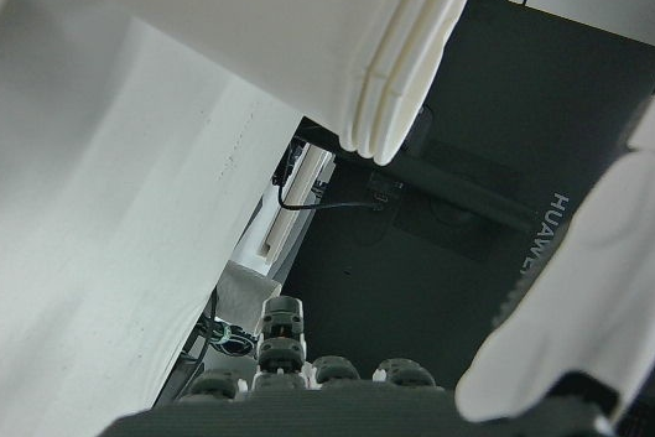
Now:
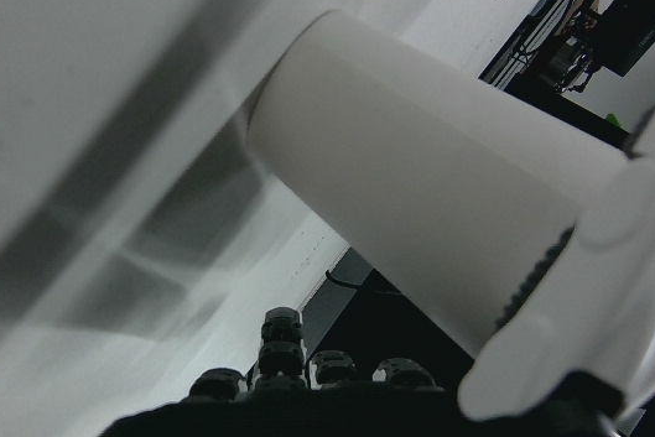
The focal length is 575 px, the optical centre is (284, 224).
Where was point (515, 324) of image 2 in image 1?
on the gripper
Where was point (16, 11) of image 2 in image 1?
out of view
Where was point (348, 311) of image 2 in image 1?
[308, 235]
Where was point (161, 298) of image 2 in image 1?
[46, 149]
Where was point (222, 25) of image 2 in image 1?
out of view
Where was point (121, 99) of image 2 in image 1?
out of view
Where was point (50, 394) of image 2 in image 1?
out of view
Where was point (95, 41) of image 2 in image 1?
out of view
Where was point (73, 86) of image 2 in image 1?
out of view
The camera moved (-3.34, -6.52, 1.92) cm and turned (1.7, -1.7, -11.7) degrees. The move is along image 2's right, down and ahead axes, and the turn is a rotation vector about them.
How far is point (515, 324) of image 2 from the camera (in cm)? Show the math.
In image 1: it moves with the camera, so can't triangulate
Estimated depth ≈ 8.0 cm
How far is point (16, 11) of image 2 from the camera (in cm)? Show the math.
In image 1: out of view, so can't triangulate
Estimated depth ≈ 7.9 cm
